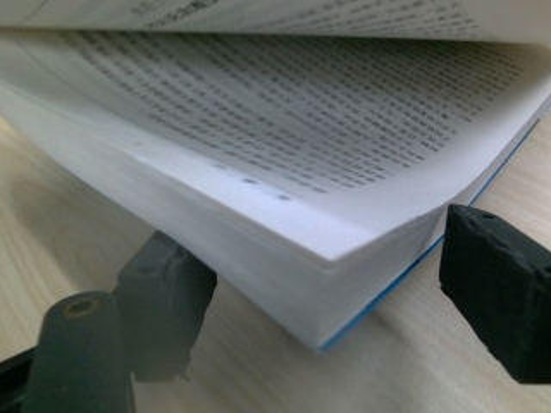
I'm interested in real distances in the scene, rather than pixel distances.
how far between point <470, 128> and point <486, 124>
Close to 0.010 m.

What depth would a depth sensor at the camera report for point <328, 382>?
I'd estimate 0.117 m.

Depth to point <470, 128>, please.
It's about 0.165 m away.

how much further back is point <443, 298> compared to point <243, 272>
I'd say 0.055 m.

